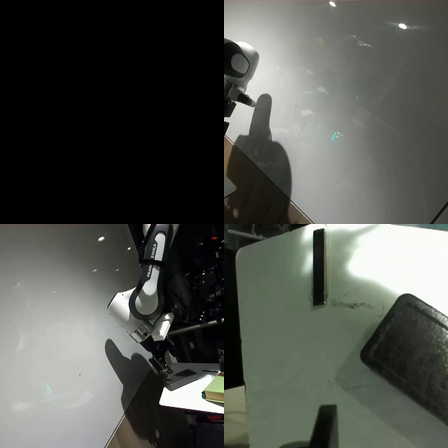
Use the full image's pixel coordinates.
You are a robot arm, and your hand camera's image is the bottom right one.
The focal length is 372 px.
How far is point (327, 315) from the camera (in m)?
0.264
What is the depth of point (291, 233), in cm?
27.7
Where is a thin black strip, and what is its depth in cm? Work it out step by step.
Pixel: (319, 267)
Edge pixels: (318, 229), (318, 305)
Size in pixels = 305 - 229 = 76 px
Real size ≈ 5.6 cm
Depth = focal length * real size / size in pixels = 372 * 5.6 / 76 = 27.4 cm
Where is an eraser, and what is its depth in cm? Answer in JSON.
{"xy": [425, 358], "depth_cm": 21.0}
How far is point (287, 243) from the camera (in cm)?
27.7
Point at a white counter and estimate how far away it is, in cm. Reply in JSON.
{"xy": [282, 348], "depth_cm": 27.4}
